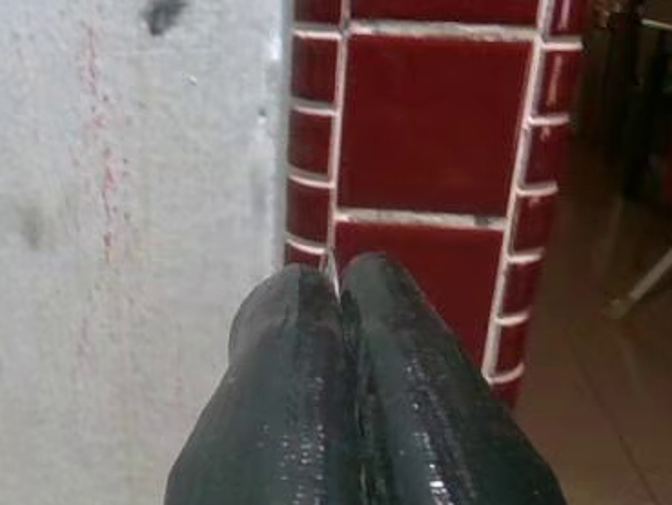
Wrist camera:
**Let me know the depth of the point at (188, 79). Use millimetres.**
240 mm.

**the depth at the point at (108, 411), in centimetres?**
29.8 cm.

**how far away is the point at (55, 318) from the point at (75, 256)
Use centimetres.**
3.0 cm.

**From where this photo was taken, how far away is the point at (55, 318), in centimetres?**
28.1 cm.

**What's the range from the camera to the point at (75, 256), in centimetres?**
27.0 cm.

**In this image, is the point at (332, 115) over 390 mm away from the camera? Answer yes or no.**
No.

